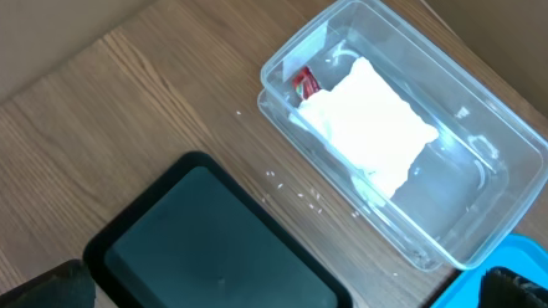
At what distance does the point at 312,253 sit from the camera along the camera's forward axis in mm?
505

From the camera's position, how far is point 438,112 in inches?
21.63

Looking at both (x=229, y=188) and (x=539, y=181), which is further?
(x=229, y=188)

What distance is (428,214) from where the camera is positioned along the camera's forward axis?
1.703 feet

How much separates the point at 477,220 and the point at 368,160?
159 millimetres

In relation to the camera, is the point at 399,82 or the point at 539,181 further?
the point at 399,82

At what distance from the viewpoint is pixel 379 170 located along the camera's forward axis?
0.517m

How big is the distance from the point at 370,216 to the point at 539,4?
13.19 inches

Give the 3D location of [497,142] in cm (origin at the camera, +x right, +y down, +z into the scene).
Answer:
(28.2, -1.5, 49.7)

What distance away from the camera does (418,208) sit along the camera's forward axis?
52.0 cm

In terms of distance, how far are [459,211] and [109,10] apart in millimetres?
544

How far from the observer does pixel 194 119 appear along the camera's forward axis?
54.9cm

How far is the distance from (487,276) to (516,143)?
1.468 feet

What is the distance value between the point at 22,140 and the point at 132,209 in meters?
0.175

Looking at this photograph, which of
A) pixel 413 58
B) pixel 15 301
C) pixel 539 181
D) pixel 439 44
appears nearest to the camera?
pixel 15 301

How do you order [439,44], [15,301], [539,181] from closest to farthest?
[15,301] < [539,181] < [439,44]

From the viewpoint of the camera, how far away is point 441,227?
1.691 ft

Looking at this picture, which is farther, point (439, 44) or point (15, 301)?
point (439, 44)

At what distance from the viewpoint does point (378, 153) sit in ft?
1.717

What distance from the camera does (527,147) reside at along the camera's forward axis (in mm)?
457

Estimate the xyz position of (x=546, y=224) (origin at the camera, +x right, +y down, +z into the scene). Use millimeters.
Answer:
(366, 94, 528)

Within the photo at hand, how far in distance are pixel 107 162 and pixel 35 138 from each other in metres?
0.101

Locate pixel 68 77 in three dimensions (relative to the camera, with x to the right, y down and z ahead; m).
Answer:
(-0.282, -0.106, 0.561)
